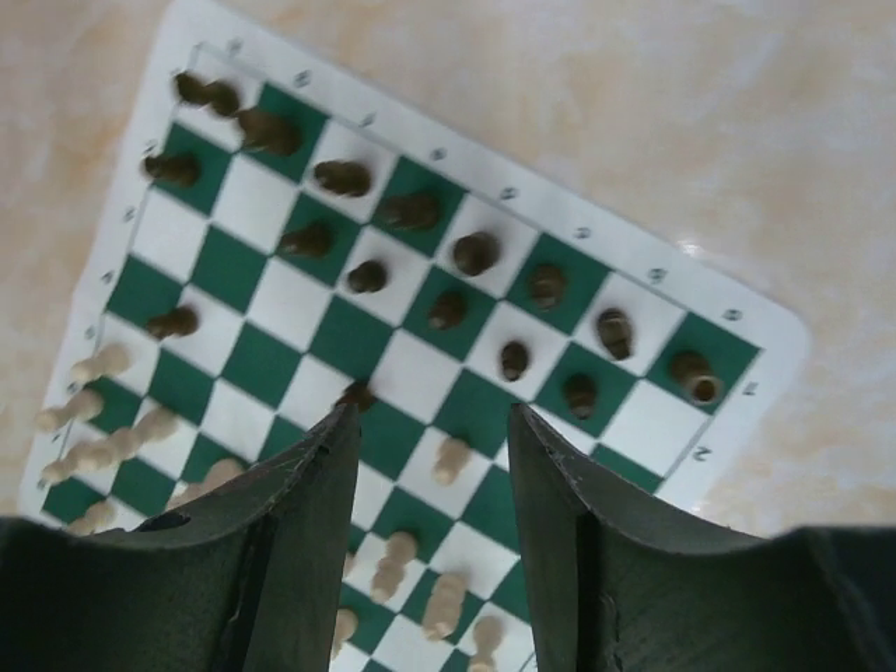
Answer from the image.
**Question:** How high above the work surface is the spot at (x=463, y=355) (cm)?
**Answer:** 0.0 centimetres

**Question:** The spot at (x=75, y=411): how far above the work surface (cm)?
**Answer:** 1.6 centimetres

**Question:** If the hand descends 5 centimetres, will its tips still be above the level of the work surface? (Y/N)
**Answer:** Y

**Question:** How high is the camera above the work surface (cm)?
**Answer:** 25.7 centimetres

